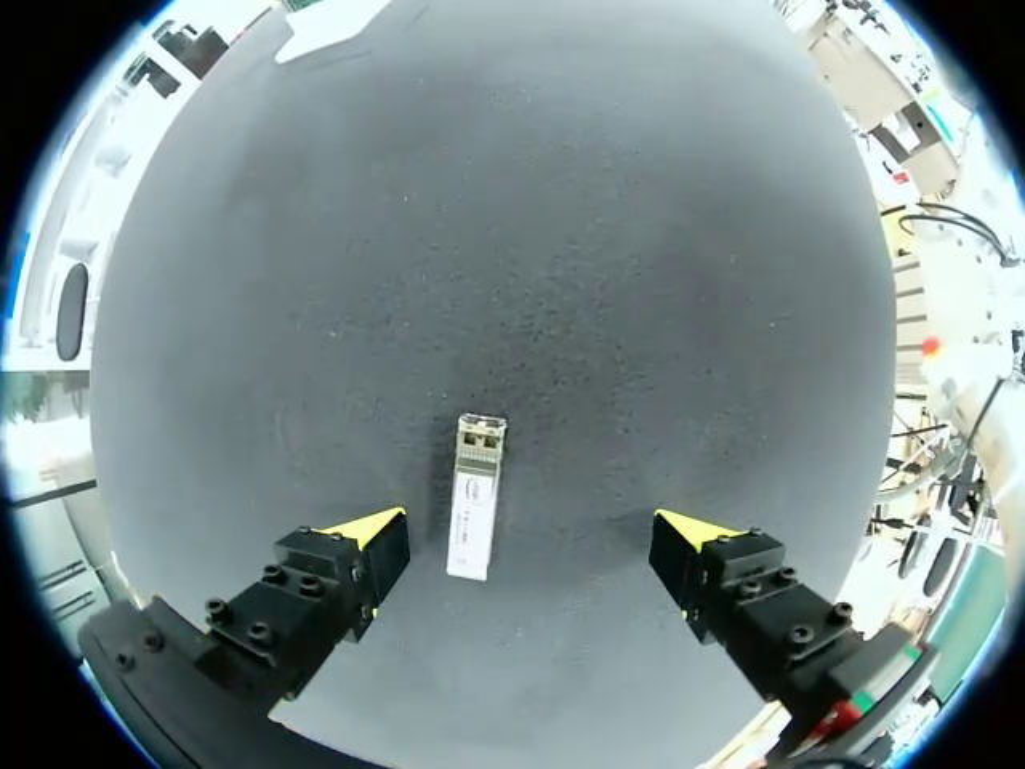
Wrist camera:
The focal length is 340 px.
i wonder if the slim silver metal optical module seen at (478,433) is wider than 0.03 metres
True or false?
false
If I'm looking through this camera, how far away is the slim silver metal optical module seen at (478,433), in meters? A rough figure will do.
Around 0.10 metres.
